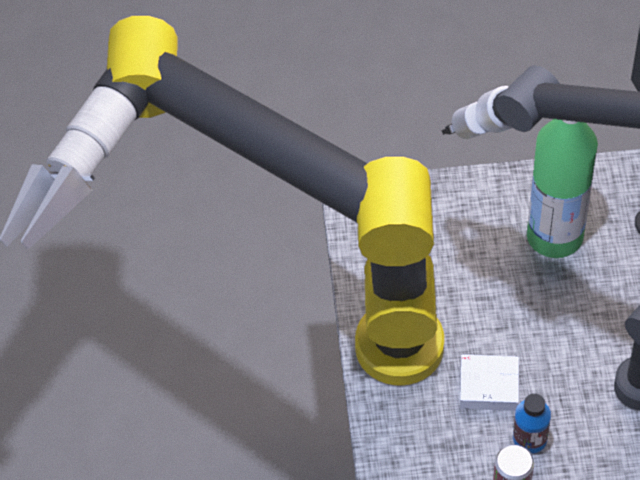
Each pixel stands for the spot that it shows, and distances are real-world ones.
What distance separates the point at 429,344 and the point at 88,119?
59.5 cm

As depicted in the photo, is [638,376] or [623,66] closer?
[638,376]

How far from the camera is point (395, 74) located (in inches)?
159.65

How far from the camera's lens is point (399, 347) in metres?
2.755

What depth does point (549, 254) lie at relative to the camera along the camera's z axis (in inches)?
115.74

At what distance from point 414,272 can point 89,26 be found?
67.48 inches

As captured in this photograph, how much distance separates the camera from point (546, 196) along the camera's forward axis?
2827mm

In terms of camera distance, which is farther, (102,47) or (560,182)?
(102,47)

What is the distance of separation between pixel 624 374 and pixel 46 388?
1.287m

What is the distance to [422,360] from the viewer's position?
2.808 m

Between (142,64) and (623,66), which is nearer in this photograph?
(142,64)

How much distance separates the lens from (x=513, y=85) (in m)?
2.412

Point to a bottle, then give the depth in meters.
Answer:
[532, 423], 2.695 meters

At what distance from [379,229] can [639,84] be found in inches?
26.97

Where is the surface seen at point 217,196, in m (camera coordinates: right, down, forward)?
(-0.206, -0.088, 3.888)

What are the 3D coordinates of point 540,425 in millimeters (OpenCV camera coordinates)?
(308, 259, 2697)

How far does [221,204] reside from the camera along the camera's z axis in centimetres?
387.6

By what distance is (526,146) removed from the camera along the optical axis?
393.9 centimetres
